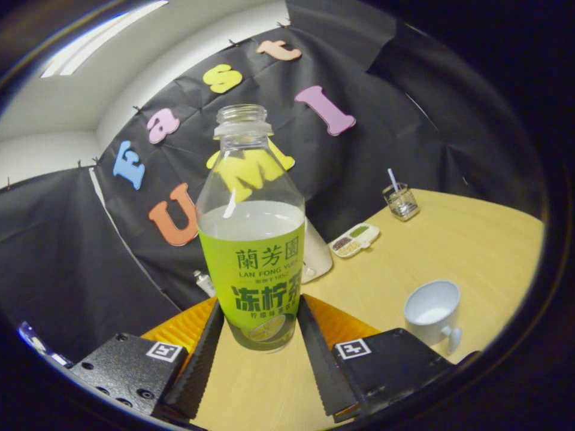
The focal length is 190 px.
what is distance between the small white divided tray near <355, 239> and the point at <395, 287> approx 27.2 centimetres
Please give distance of the point at <296, 169> from the point at <224, 239>. 73.7 centimetres
At what distance from the camera does the small white divided tray near <355, 239> appear? Its depth is about 57.2 centimetres.
Estimate depth: the point at <296, 169>. Roughly 78.0 centimetres.
How far into the scene is the point at <395, 287>, counting from the camera? Roughly 31.0 centimetres.
So how far away from us is the point at <162, 287> in this picture? Around 85.9 centimetres.
Next, the distance between the point at <251, 91> and the point at <276, 113>. Estimated: 20.4 centimetres.
